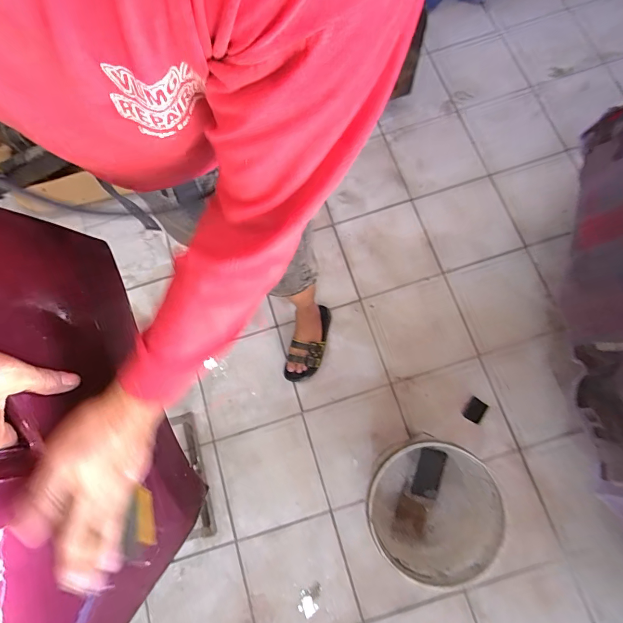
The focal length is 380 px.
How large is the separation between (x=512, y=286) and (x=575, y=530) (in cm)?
73.9

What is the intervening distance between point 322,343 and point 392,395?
274 mm

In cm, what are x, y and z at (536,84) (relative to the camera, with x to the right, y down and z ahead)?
(82.8, -83.7, 140.2)

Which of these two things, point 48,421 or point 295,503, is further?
point 295,503

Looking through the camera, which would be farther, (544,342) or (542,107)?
(542,107)

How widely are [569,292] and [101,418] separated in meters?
1.25

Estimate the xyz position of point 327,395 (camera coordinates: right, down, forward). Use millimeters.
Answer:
(51, 268, 1214)

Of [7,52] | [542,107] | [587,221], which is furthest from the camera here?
[542,107]

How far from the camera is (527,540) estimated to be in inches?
42.73

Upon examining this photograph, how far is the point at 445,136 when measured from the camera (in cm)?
137.3

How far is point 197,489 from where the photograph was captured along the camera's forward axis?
0.56 meters

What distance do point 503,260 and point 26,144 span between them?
166.6 cm

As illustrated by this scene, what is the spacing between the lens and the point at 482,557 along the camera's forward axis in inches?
33.59

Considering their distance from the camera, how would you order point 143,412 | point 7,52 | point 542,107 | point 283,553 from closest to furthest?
point 7,52 → point 143,412 → point 283,553 → point 542,107

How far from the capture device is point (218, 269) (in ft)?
1.10

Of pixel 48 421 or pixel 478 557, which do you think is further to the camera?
pixel 478 557

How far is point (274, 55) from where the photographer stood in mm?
178

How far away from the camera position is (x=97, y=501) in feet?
1.18

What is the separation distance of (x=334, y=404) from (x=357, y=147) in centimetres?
102.7

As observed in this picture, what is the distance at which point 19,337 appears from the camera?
14.38 inches

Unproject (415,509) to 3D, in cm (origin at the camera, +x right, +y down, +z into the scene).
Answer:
(26.9, 51.1, 98.1)

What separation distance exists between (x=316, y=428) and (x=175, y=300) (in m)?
0.92

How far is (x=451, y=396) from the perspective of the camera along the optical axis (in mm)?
1176
